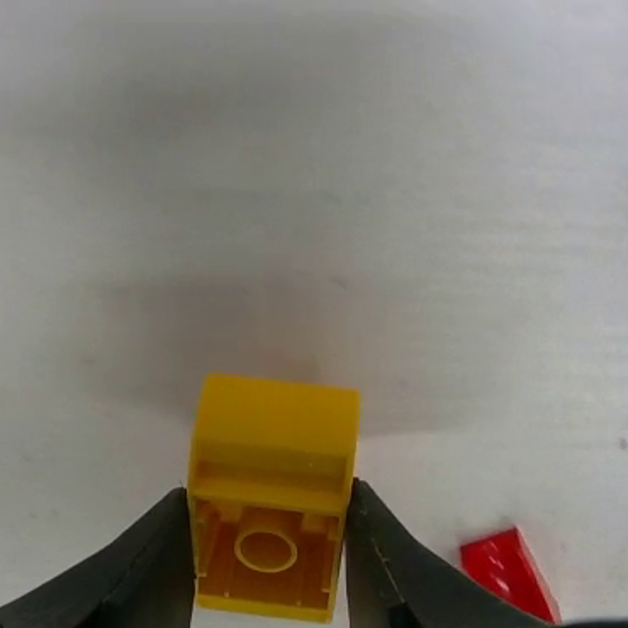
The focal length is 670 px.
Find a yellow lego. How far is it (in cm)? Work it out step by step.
Position in the image: (275, 442)
Opposite edges: (188, 488), (346, 507)
Size in pixels = sqrt((346 - 188)^2 + (507 - 488)^2) = 159 px
Physical size: about 3.0 cm
Distance = focal length * physical size / size in pixels = 670 * 3.0 / 159 = 12.6 cm
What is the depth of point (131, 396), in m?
0.169
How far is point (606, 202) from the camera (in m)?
0.133
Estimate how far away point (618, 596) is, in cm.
18.0
